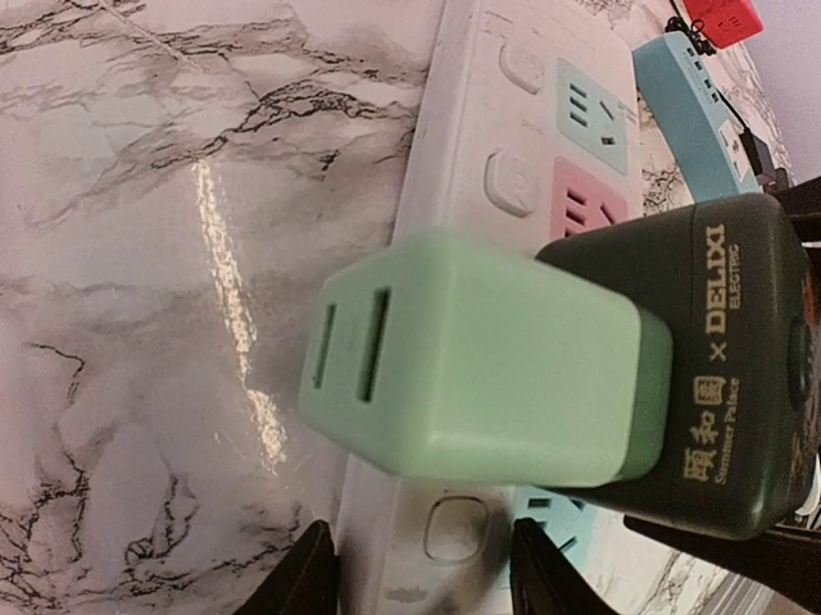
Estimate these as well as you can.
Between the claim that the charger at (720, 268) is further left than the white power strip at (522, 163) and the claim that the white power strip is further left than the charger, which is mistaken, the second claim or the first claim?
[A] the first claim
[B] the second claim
A
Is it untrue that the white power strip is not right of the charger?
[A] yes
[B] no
B
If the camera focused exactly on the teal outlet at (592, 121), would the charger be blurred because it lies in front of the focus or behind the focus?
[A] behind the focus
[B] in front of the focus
B
